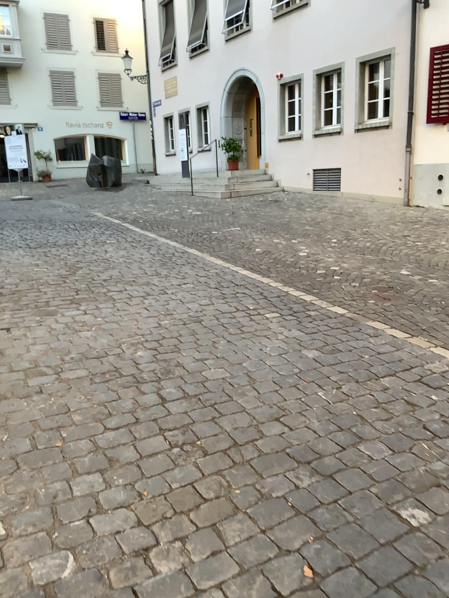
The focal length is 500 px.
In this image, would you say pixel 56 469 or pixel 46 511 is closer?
pixel 46 511

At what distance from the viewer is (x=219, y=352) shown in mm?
3424

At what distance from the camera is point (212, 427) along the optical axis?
248 cm

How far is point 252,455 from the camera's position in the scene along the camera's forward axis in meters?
2.27

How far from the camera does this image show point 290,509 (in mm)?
1927

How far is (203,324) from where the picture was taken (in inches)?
156

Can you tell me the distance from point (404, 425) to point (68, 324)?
248 centimetres

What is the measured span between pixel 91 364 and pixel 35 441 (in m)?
0.87

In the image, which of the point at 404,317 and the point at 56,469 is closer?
the point at 56,469

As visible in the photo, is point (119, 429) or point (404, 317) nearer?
point (119, 429)

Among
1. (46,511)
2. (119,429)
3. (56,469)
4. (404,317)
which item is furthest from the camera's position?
(404,317)

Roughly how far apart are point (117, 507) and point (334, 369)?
1.78 metres

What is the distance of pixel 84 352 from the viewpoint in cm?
329

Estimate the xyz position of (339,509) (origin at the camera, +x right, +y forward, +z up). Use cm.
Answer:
(45, 194, -84)

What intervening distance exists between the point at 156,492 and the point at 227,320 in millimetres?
2197

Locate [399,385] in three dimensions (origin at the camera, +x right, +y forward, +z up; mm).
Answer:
(1078, 3062, -569)

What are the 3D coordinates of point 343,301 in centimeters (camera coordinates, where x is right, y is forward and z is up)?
(113, 472, -8)

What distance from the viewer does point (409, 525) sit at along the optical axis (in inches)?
73.7

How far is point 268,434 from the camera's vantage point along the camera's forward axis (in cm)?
244

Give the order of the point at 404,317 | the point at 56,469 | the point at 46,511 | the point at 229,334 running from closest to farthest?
the point at 46,511 < the point at 56,469 < the point at 229,334 < the point at 404,317

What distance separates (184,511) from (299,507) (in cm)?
44

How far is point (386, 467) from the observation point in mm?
2234

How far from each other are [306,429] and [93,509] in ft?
3.62
